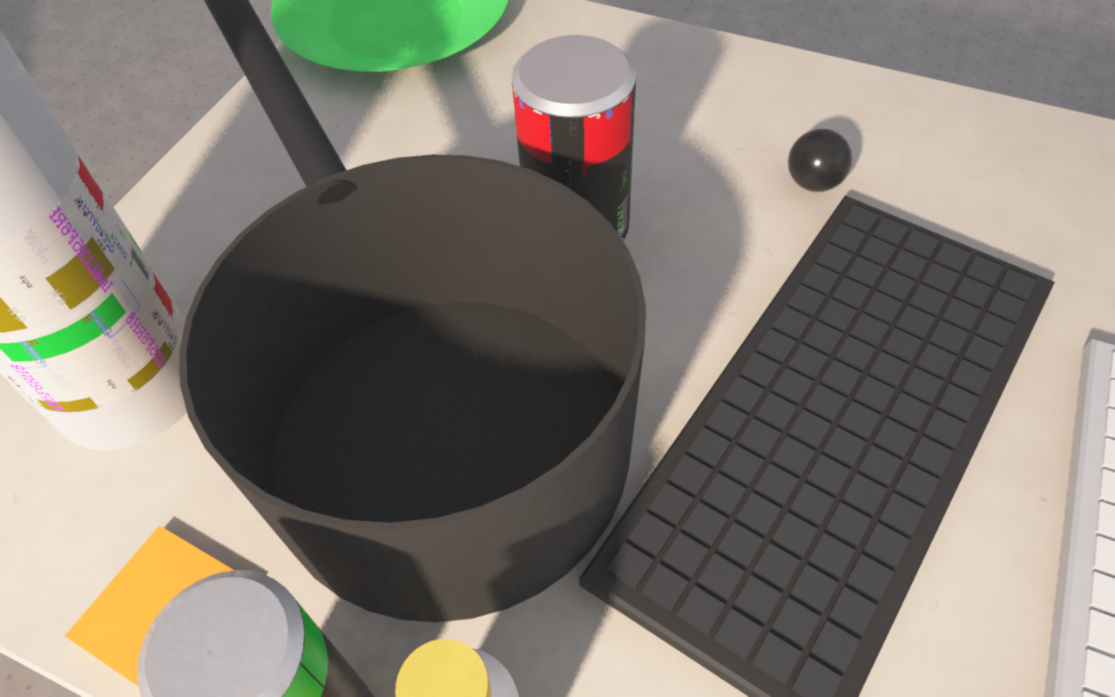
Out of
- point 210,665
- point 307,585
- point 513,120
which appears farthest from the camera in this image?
point 513,120

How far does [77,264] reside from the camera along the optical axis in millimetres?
383

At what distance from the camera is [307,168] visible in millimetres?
431

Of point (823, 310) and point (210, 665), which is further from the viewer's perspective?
point (823, 310)

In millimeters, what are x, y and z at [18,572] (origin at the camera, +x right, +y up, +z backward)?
(-270, -112, -435)

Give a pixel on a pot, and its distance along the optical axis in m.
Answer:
(416, 366), 0.494 m

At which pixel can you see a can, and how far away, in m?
[578, 119], 0.443 m

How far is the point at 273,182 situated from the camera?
591mm

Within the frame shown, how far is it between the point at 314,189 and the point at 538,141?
12.1 centimetres

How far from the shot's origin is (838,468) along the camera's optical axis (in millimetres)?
433

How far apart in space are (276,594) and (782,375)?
0.942ft

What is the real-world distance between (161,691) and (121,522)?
0.208m

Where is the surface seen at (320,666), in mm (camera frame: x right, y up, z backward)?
(-81, -109, -297)

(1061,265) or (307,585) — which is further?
(1061,265)

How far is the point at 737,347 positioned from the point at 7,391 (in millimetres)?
420

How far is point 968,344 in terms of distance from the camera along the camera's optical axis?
47.7 cm

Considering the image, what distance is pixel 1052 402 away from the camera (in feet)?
1.543

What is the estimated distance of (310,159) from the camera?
1.414 ft

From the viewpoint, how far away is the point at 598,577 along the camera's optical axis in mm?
408
